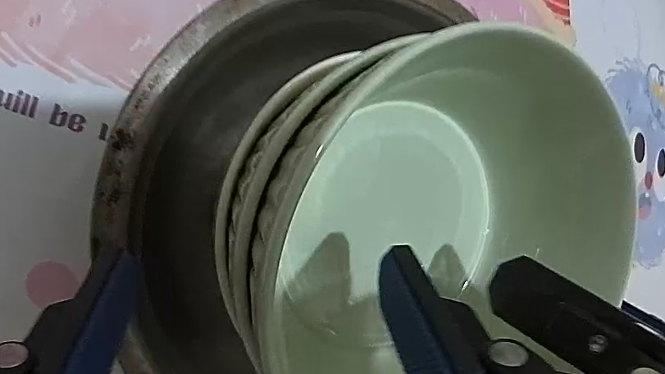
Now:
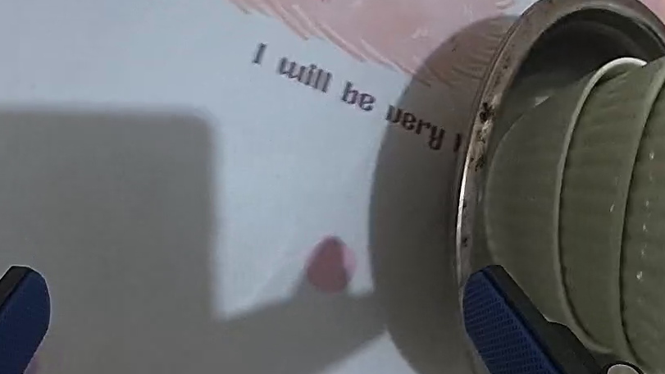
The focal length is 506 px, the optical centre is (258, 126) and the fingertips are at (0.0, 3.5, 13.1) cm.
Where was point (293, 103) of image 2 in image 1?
[1, 131]
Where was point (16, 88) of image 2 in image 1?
out of view
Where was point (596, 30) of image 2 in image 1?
[344, 19]
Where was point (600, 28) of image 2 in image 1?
[350, 15]
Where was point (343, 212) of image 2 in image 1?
[59, 236]
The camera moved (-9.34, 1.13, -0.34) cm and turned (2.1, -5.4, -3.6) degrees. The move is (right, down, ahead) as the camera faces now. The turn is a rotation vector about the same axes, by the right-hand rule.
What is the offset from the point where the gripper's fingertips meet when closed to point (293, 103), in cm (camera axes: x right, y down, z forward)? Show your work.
Same point in image 1: (1, 131)
Lens distortion: too large to triangulate
Depth by eye ~ 18.5 cm
Right of the camera = (x - centre x) * depth / focal length = (293 - 258) * 18.5 / 506 = 1.3 cm
Down from the camera = (y - centre y) * depth / focal length = (103 - 126) * 18.5 / 506 = -0.8 cm
Offset = (right, down, depth) - fingertips = (1.3, -0.8, 18.5) - (0.0, 3.5, 13.1) = (1.3, -4.3, 5.4) cm
Between the fingers? no
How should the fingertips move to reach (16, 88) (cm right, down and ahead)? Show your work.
Same point in image 1: out of view, so can't triangulate
Depth by eye ~ 16.2 cm
Right of the camera ~ -8.4 cm
Down from the camera ~ -1.3 cm
Offset = (right, down, depth) - fingertips = (-8.4, -1.3, 16.2) - (0.0, 3.5, 13.1) = (-8.4, -4.8, 3.1) cm
Between the fingers? no
